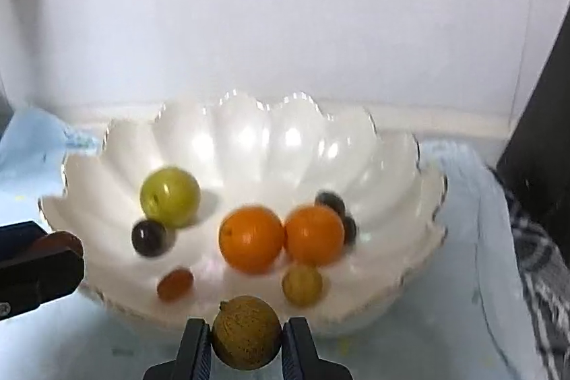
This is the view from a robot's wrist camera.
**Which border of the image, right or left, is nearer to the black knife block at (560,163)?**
right

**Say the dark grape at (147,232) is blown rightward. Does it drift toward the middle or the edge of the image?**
the middle

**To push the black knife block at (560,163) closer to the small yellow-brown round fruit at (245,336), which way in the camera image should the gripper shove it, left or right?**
left

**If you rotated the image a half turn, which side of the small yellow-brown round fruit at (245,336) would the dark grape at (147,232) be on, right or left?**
right

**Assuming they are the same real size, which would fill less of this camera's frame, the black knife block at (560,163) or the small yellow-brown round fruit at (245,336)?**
the black knife block

